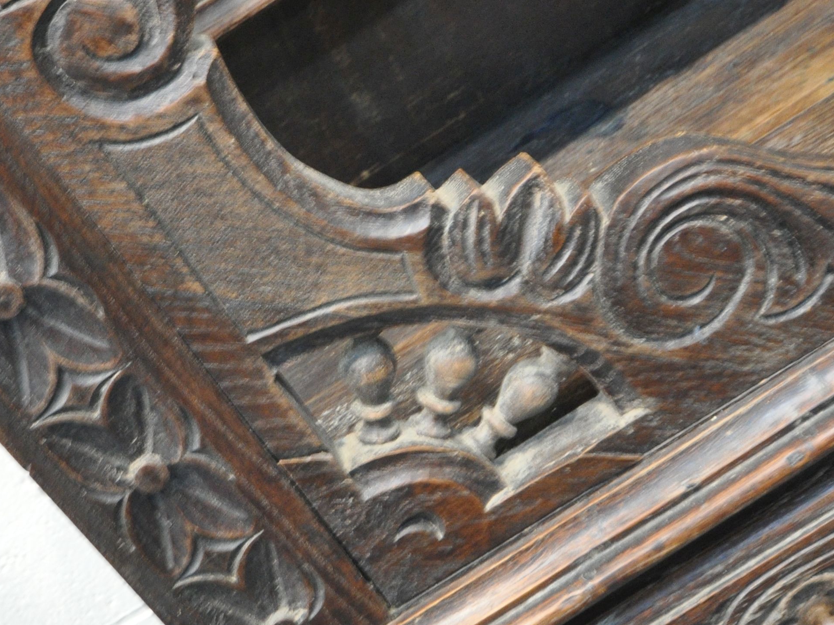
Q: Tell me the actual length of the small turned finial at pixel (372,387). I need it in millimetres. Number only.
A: 40
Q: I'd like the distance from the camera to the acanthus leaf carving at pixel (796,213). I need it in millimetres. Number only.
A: 532
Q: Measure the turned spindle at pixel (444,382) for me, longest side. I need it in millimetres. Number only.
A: 41
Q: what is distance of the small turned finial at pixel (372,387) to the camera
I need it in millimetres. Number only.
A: 547
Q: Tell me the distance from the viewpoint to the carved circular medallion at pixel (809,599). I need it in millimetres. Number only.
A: 583
